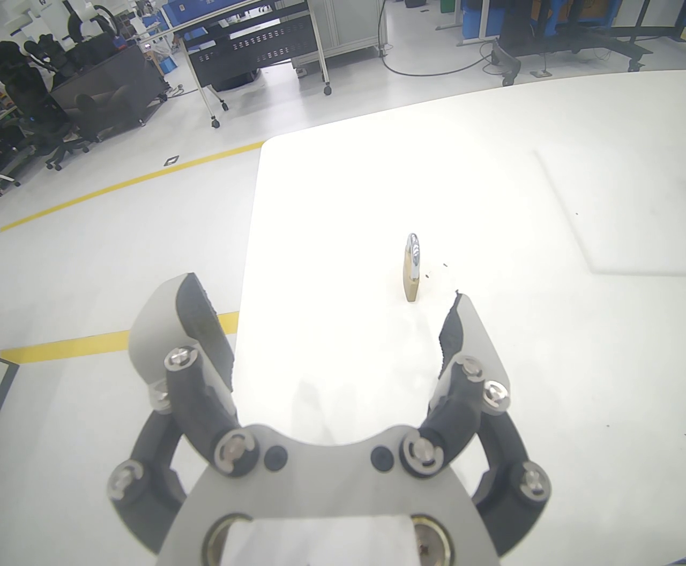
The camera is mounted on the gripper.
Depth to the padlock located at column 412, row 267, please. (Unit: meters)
0.209 meters
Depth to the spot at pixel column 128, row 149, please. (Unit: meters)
2.604 meters
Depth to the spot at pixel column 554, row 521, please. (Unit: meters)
0.147 meters
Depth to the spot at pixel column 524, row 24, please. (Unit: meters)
1.616 meters
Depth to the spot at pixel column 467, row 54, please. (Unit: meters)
2.248 meters
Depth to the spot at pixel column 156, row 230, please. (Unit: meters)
1.625 meters
